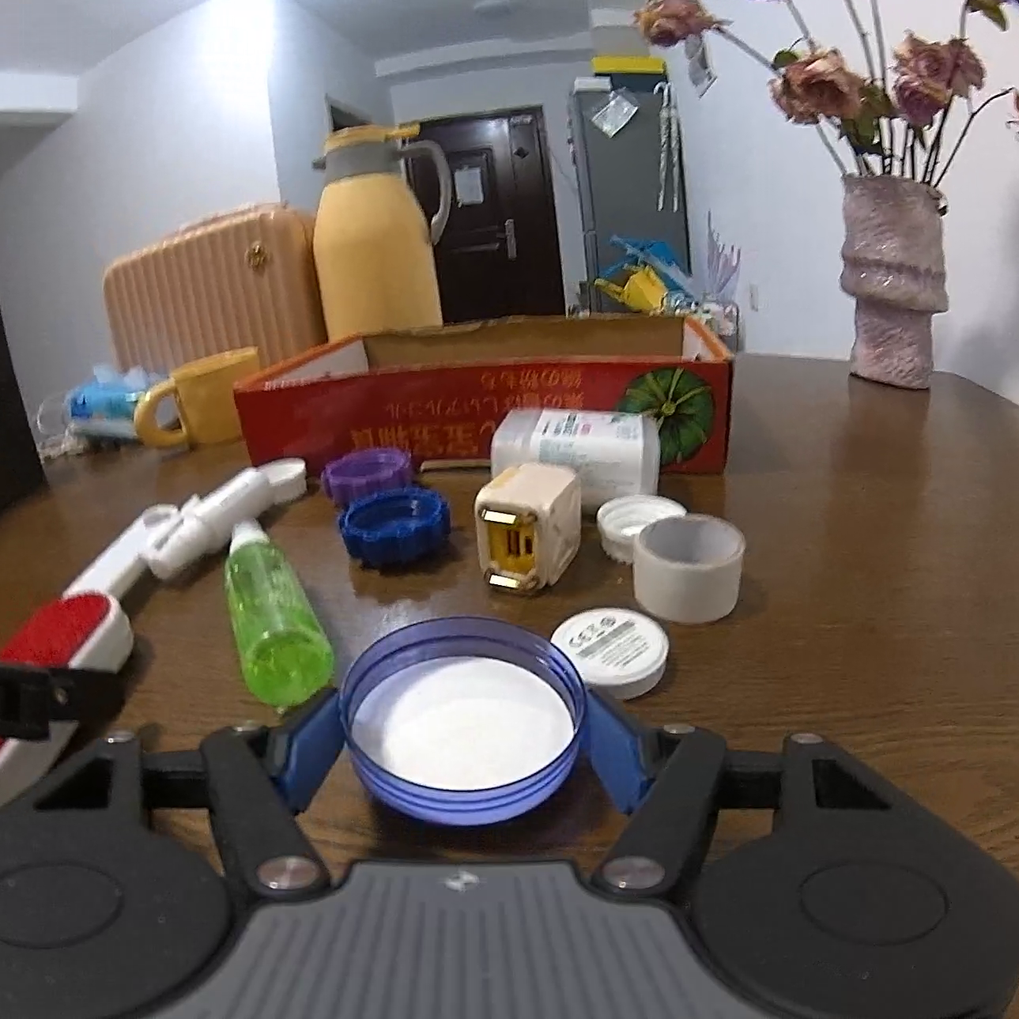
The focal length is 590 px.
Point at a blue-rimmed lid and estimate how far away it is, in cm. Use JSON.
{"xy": [375, 535], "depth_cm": 26.7}
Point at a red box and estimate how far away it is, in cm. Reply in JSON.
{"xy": [424, 392], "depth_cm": 34.6}
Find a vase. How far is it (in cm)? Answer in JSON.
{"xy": [894, 246], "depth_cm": 42.6}
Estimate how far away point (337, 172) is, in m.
0.556
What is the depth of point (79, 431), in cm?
60.3
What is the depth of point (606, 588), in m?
0.243
